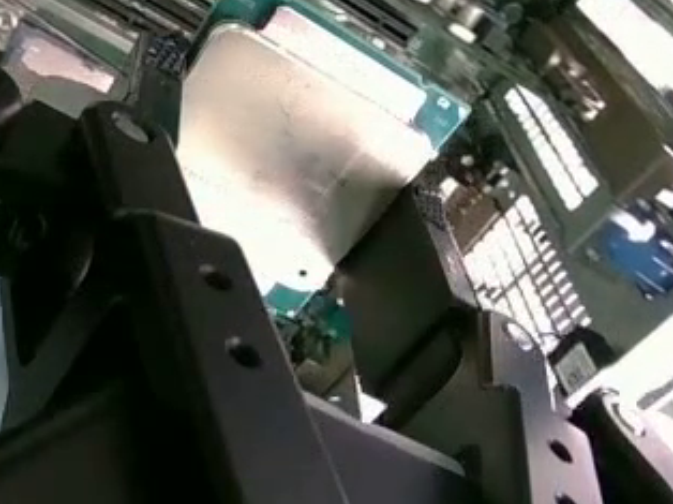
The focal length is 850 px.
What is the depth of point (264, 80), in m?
0.141
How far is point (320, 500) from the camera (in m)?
0.073
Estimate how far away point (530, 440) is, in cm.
10.0
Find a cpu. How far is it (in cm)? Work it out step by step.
Pixel: (301, 146)
Edge pixels: (183, 87), (383, 207)
Size in the image = √((383 - 183)² + (207 - 87)²) = 233 px
Real size ≈ 4.3 cm
Distance from the camera = focal length · real size / size in the image = 850 · 4.3 / 233 = 15.7 cm
